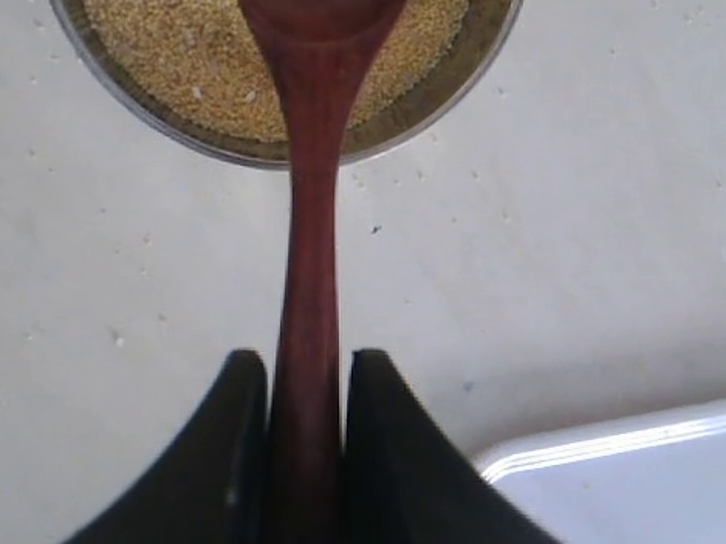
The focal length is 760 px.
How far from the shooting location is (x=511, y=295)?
0.312m

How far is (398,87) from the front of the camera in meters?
0.240

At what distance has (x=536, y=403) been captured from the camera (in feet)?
1.067

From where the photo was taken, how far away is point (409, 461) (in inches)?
3.44

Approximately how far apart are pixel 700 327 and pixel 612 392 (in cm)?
4.6

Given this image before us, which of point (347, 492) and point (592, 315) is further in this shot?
point (592, 315)

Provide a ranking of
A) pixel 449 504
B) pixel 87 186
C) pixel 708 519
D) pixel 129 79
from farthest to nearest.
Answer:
1. pixel 708 519
2. pixel 87 186
3. pixel 129 79
4. pixel 449 504

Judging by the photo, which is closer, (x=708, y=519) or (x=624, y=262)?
(x=624, y=262)

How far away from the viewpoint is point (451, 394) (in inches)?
12.47

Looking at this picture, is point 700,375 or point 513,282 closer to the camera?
point 513,282

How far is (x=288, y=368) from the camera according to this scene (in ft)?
0.339

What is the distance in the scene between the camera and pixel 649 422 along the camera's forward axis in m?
0.329

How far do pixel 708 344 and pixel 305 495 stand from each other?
282 millimetres

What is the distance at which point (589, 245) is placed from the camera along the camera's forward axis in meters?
0.314

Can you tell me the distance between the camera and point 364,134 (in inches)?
9.09

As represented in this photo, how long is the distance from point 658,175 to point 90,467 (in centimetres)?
24.9

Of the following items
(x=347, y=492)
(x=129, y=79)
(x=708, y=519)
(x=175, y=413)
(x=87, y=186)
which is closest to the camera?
(x=347, y=492)

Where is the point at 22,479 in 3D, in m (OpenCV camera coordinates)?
(-0.127, 0.077, 0.288)

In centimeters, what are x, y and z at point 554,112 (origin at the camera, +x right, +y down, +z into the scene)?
(7.4, -6.2, 29.7)

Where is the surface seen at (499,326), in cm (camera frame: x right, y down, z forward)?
(5.4, 2.1, 31.4)

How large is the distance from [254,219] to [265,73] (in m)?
0.066

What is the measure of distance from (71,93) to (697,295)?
0.259m

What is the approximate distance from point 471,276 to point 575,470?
0.096 metres
